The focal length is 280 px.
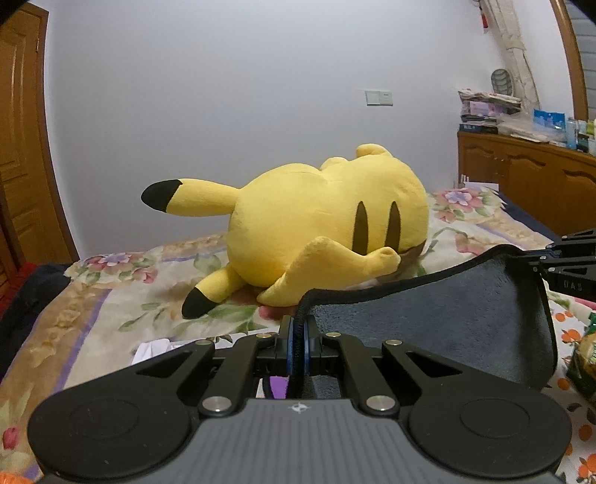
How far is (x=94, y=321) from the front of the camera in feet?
1.397

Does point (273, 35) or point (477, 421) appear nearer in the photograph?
point (477, 421)

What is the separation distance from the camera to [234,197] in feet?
1.456

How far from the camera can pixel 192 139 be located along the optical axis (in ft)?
4.232

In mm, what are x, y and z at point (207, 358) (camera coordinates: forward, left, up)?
(86, 32, -34)

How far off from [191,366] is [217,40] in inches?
63.60

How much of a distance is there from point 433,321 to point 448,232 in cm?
55.2

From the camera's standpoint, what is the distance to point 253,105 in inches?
50.62

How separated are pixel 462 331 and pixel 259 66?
1.512 metres

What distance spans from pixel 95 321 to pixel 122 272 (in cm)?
21.3

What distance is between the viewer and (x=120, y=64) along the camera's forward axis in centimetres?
99.3

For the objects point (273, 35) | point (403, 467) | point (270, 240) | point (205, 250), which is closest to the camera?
point (403, 467)

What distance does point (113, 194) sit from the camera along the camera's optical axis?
130.0cm

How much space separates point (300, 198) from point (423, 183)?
1.507m

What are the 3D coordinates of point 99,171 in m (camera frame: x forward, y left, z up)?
(1.222, 1.153, 0.498)

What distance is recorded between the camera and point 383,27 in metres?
1.183

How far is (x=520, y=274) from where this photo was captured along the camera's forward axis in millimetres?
218

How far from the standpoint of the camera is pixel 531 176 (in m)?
1.029

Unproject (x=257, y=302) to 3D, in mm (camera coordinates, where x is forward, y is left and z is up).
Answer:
(479, 75, -77)

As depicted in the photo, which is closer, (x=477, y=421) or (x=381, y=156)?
(x=477, y=421)

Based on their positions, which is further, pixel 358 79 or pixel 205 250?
pixel 358 79

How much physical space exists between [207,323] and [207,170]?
1.156 metres

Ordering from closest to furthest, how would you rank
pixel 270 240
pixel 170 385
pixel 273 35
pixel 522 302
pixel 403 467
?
pixel 403 467
pixel 170 385
pixel 522 302
pixel 270 240
pixel 273 35
